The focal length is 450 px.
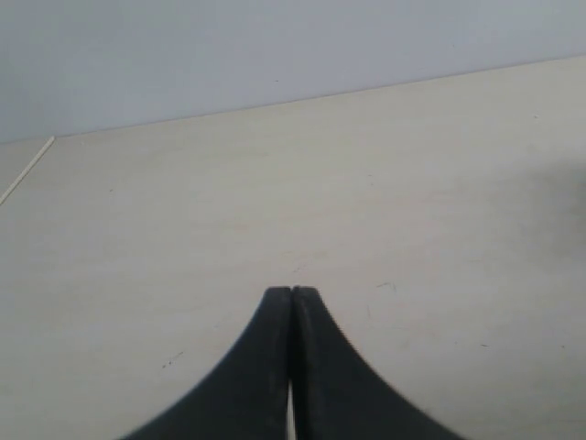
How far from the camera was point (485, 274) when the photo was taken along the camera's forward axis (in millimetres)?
346

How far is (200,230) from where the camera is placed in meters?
0.448

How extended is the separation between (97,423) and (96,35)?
49.2 centimetres

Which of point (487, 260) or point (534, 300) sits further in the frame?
point (487, 260)

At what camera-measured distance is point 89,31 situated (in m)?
0.599

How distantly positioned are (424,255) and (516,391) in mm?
125

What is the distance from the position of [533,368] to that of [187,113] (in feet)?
1.814

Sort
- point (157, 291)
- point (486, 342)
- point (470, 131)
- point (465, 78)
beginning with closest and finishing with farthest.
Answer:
point (486, 342) → point (157, 291) → point (470, 131) → point (465, 78)

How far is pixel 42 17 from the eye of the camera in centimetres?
58.7

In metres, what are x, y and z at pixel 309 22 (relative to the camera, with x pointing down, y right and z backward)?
(-0.234, 0.024, -0.600)

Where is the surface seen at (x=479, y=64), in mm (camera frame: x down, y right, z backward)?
(-191, 267, -645)

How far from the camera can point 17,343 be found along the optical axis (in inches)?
14.34

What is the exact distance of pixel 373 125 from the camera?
57.1cm

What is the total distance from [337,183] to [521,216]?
0.574 ft

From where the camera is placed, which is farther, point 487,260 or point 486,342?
point 487,260

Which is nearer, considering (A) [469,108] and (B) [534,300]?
(B) [534,300]

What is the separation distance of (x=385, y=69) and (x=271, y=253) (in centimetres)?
36.8

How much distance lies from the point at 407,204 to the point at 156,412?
273 millimetres

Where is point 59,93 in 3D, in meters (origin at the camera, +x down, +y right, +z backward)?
(-0.153, -0.332, -0.653)

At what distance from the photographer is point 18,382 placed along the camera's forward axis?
1.089ft

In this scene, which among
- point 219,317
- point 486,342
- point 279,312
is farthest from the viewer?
point 219,317

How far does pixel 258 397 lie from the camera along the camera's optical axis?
6.8 cm

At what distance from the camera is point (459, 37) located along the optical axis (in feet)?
2.034
